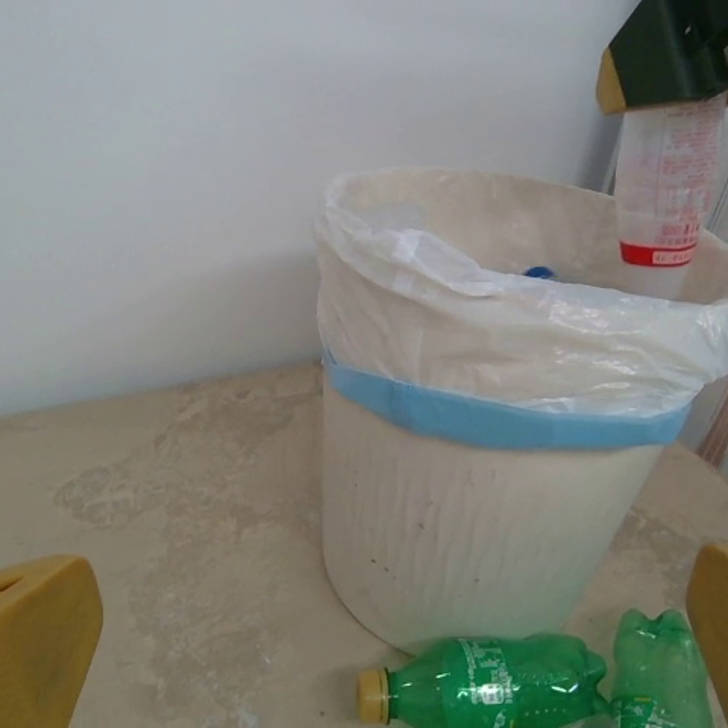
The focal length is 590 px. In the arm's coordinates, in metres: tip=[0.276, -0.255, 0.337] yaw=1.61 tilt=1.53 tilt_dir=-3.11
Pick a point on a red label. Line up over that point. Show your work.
Red label: pixel (657, 255)
Going straight down, the gripper lands: below the picture
Gap right in the picture ≈ 0.180 m
Gap up in the picture ≈ 0.299 m
Picture right, in the arm's axes = (cos(yaw), sin(yaw)) = (cos(1.61), sin(1.61)) = (-0.039, 0.999)
Picture up, in the arm's axes = (-sin(yaw), cos(yaw)) = (-0.999, -0.039)
Move = gap right * picture right + gap up * picture up = 0.180 * (-0.039, 0.999) + 0.299 * (-0.999, -0.039) = (-0.306, 0.168) m
Target = tip + move = (0.276, -0.255) + (-0.306, 0.168) = (-0.030, -0.087) m
Distance to move = sqrt((-0.306)^2 + 0.168^2) = 0.349 m
Already lined up (within 0.02 m)? 0.349 >= 0.02, so no
